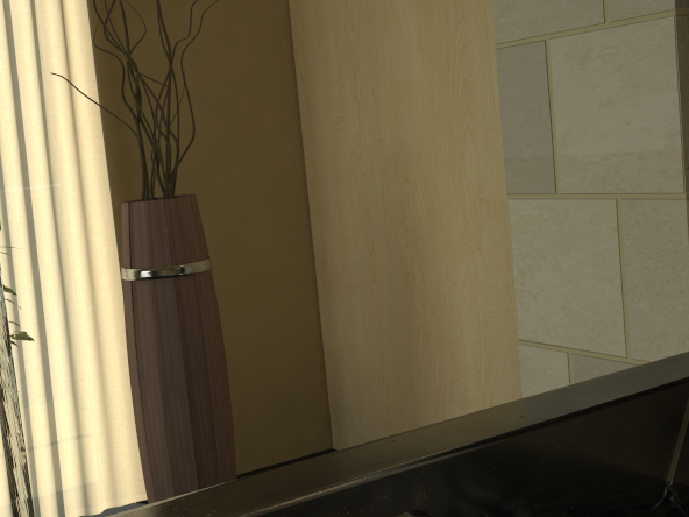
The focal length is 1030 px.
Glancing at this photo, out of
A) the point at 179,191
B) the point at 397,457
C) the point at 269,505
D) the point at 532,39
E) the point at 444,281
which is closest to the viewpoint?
the point at 269,505

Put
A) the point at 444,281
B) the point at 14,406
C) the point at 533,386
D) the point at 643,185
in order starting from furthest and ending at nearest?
the point at 444,281 > the point at 533,386 > the point at 643,185 > the point at 14,406

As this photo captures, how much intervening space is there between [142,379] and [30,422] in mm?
719

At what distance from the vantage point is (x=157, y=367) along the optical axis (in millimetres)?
2435

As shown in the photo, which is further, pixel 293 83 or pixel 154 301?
pixel 293 83

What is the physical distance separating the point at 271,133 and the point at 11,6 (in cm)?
92

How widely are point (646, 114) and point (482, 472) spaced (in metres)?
0.95

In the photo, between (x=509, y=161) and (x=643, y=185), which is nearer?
(x=643, y=185)

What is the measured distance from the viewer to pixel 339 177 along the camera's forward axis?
333cm

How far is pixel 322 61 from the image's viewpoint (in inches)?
130

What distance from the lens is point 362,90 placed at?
124 inches

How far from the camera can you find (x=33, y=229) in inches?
117

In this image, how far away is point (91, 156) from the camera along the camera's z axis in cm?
307

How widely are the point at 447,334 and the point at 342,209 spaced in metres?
0.61

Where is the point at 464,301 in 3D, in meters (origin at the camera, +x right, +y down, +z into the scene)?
(0.33, 0.12, 2.87)

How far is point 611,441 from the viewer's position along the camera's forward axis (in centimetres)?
119

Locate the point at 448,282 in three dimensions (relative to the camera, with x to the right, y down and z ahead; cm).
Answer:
(29, 7, 291)

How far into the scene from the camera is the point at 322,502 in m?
0.99

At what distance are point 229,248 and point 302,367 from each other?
0.50 metres

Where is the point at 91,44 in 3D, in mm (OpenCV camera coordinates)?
(-751, -634, 3053)

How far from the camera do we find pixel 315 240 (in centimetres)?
351

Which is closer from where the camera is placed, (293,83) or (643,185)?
(643,185)

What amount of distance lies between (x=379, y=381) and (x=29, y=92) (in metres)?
1.38
